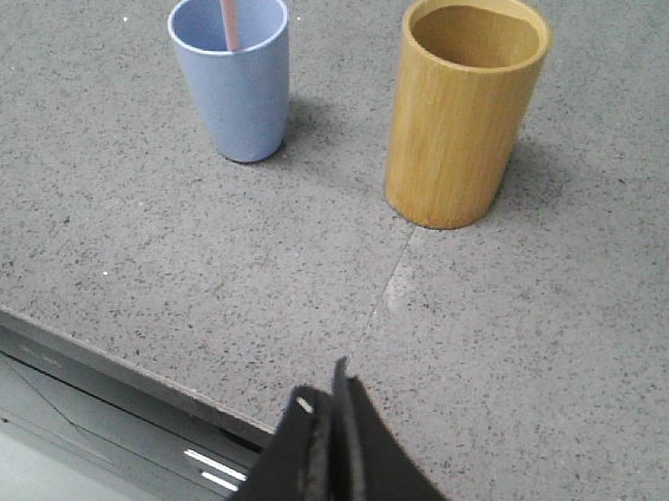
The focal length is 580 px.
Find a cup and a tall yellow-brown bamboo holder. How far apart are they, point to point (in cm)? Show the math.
Cup: pixel (240, 87), depth ≈ 38.0 cm
Tall yellow-brown bamboo holder: pixel (472, 53), depth ≈ 37.3 cm
Offset in the image plane ≈ 15.1 cm
Depth offset = 38.0 - 37.3 = 0.7 cm
Total distance = sqrt(offset in the image plane^2 + depth offset^2) = sqrt(15.1^2 + 0.7^2) = 15.1 cm
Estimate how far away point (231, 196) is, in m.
0.43
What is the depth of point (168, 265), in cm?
39.9
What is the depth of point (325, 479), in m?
0.09
